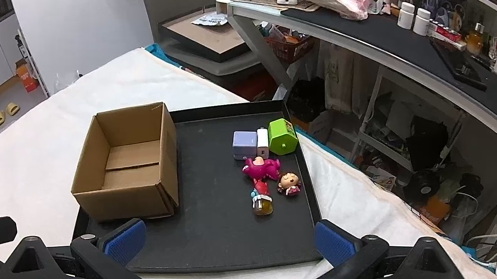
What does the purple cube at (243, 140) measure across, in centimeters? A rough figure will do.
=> Approximately 4 cm.
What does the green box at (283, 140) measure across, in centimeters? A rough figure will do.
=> Approximately 5 cm.
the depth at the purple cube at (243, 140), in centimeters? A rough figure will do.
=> About 48 cm from the camera.
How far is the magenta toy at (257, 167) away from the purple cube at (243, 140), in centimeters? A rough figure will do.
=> 6 cm
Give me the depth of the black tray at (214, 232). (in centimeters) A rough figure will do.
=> Depth: 40 cm.
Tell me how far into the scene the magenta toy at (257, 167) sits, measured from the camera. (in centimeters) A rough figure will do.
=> Maybe 44 cm.
